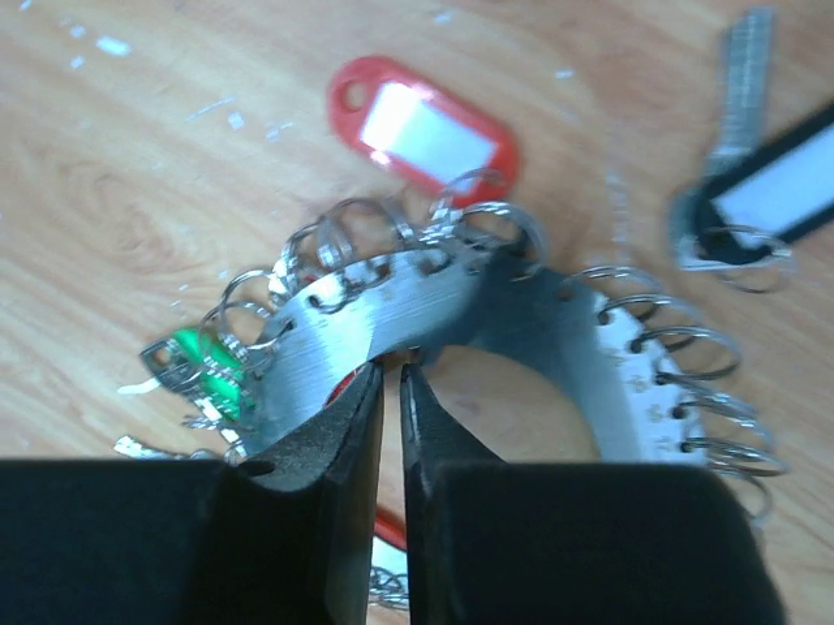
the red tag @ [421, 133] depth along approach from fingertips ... 1.1 inches
